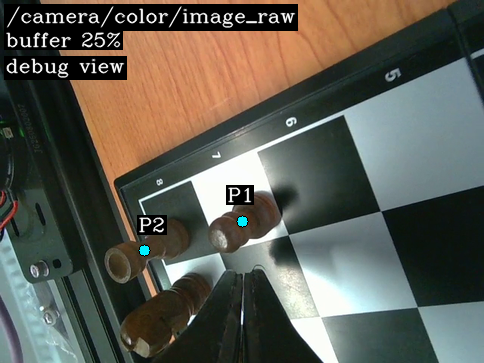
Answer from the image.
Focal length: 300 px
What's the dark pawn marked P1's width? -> 0.014 metres
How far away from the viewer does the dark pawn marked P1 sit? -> 0.093 metres
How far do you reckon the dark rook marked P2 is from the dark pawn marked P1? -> 0.043 metres
